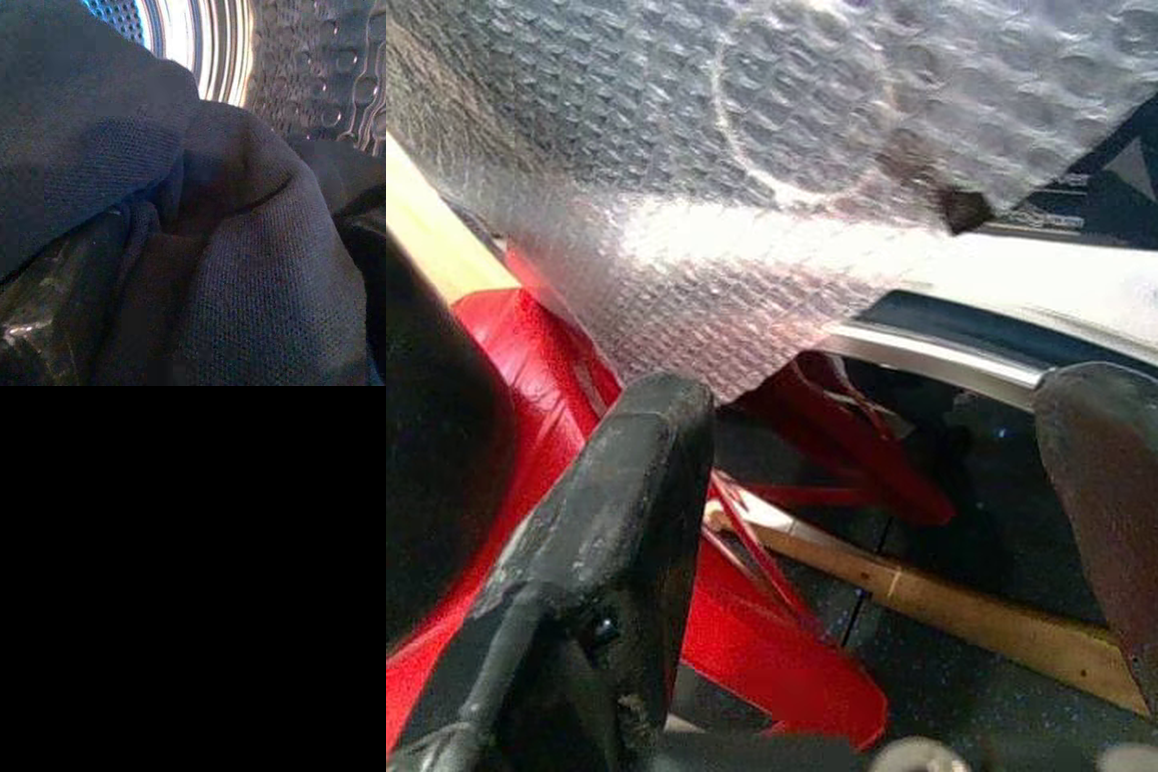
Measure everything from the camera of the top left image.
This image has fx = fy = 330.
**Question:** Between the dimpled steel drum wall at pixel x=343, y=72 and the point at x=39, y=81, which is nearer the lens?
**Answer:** point at x=39, y=81

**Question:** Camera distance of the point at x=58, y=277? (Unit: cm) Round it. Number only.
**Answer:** 6

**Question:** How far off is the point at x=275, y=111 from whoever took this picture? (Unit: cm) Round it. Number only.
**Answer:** 47

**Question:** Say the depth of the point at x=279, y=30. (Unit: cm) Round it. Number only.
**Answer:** 42

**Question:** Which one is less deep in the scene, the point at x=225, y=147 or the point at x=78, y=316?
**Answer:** point at x=78, y=316

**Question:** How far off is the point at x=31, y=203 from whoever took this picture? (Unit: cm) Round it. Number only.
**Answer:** 6

